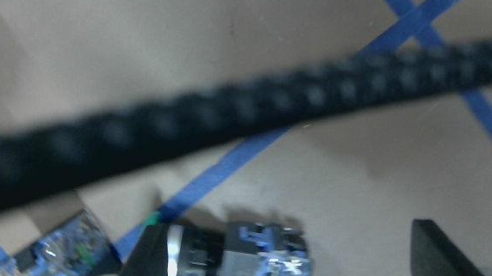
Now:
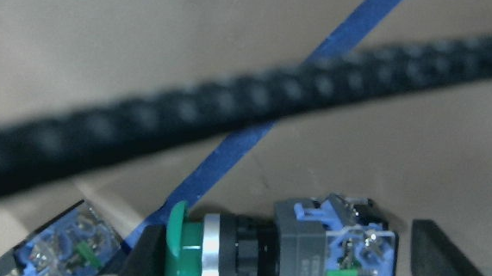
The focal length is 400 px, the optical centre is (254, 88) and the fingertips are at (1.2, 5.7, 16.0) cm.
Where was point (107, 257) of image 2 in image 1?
[98, 257]
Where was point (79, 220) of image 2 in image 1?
[80, 226]
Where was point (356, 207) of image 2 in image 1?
[288, 236]
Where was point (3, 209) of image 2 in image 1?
[23, 212]
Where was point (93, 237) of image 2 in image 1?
[89, 241]
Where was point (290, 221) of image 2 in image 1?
[234, 239]
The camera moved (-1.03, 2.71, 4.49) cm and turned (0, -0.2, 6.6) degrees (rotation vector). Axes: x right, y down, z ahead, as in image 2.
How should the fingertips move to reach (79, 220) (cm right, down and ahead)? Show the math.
Match in image 1: (80, 226)
Lens distortion: small
With the camera's turn undone = (80, 226) rotated by (0, 0.2, -6.6) degrees = (99, 245)
Shift in y = 245 - 220 = 25 px
Pixels from centre = 245 - 88 = 157 px
Depth = (focal length × move down - pixels from centre × move ahead) / shift = (400 × 2.71 - 157 × 4.49) / 25 = (1084 - 704.93) / 25 = 379.07 / 25 = 15.2 cm
Right of the camera = (x - centre x) × depth / focal length = (79 - 254) × 15.2 / 400 = -6.7 cm
Down from the camera = (y - centre y) × depth / focal length = (220 - 88) × 15.2 / 400 = 5.0 cm
From the fingertips = (right, down, depth) - fingertips = (-6.7, 5.0, 15.2) - (1.2, 5.7, 16.0) = (-7.9, -0.7, -0.8) cm
If I closed now, would that point be between the fingertips? no
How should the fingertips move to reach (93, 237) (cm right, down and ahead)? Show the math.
Match in image 1: (89, 241)
Lens distortion: small
With the camera's turn undone = (89, 241) rotated by (0, 0.2, -6.6) degrees = (109, 259)
Shift in y = 259 - 237 = 22 px
Pixels from centre = 259 - 88 = 171 px
Depth = (focal length × move down - pixels from centre × move ahead) / shift = (400 × 2.71 - 171 × 4.49) / 22 = (1084 - 767.79) / 22 = 316.21 / 22 = 14.4 cm
Right of the camera = (x - centre x) × depth / focal length = (93 - 254) × 14.4 / 400 = -5.8 cm
Down from the camera = (y - centre y) × depth / focal length = (237 - 88) × 14.4 / 400 = 5.4 cm
From the fingertips = (right, down, depth) - fingertips = (-5.8, 5.4, 14.4) - (1.2, 5.7, 16.0) = (-7.0, -0.3, -1.6) cm
If I closed now, would that point be between the fingertips? no
